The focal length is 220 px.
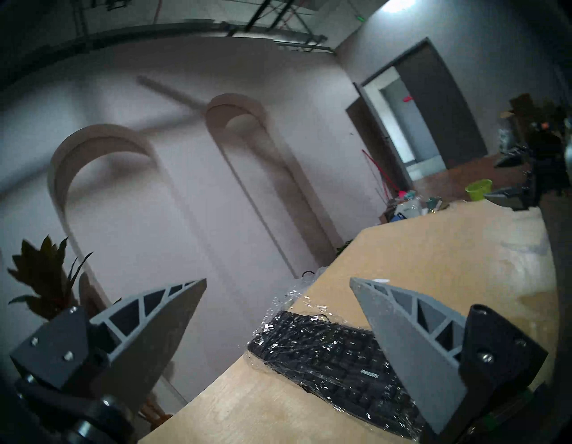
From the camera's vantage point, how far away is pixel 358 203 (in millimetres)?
2821

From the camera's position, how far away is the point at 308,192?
248.3cm

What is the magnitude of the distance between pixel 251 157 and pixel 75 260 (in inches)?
68.74

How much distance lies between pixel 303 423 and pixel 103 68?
245.4 cm

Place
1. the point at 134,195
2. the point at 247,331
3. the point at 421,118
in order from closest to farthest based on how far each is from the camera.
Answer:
the point at 134,195 → the point at 247,331 → the point at 421,118

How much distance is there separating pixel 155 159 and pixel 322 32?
5900 mm

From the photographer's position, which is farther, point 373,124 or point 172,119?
point 373,124

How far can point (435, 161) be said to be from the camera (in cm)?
464.3

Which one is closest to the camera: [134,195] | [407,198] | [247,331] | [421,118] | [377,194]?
[134,195]

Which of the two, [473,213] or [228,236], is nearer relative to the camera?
[473,213]

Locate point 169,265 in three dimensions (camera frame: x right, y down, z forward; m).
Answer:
(-0.870, 0.342, 1.609)

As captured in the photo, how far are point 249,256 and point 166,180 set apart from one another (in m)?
0.906

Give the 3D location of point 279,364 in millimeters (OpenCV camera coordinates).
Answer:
(-6, 279, 399)

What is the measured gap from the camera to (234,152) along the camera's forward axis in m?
2.158

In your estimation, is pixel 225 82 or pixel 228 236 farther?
pixel 225 82

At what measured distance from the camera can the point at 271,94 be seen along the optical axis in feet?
7.843

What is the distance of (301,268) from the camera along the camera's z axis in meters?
2.286

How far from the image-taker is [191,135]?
174.4 cm

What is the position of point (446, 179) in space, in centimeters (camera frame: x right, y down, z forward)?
(261.6, -65.7, 318.4)

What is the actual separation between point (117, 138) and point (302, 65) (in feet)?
9.719

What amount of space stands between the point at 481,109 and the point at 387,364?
4.229 meters

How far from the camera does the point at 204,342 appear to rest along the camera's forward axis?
63.64 inches

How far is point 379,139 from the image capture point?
12.002 ft
